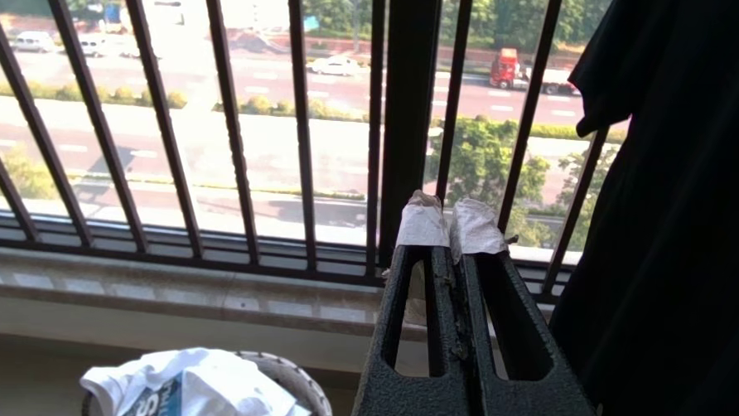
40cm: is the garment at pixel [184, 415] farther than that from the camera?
Yes.
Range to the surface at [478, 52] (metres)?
Approximately 0.860m.
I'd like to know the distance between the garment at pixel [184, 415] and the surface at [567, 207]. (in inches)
Approximately 30.1in.
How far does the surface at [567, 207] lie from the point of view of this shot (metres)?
Approximately 1.037m.
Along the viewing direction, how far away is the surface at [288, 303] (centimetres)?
Approximately 117.7cm.
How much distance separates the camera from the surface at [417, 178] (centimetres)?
Approximately 104.1cm.
